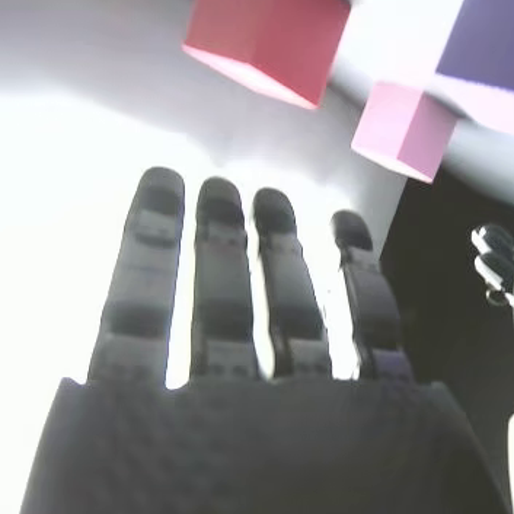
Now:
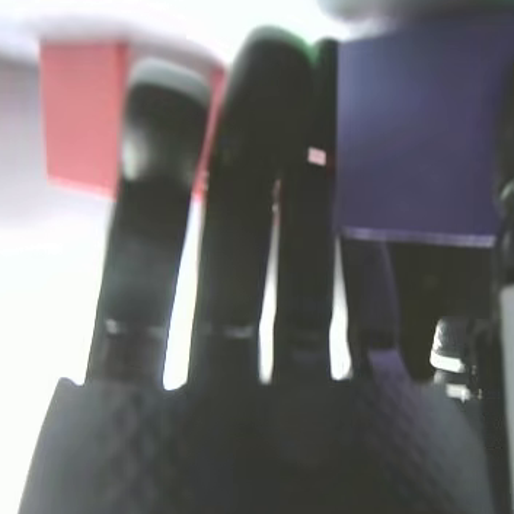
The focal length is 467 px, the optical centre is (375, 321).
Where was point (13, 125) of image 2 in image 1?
out of view
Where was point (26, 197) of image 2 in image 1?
[102, 63]
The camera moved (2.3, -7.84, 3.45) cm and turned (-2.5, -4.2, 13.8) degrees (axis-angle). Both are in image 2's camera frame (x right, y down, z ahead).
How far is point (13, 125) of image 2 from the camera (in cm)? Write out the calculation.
Match in image 1: out of view, so can't triangulate
Depth by eye ~ 33.0 cm
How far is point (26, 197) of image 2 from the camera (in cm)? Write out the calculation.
Match in image 1: (102, 63)
Lens distortion: too large to triangulate
Depth by eye ~ 34.7 cm
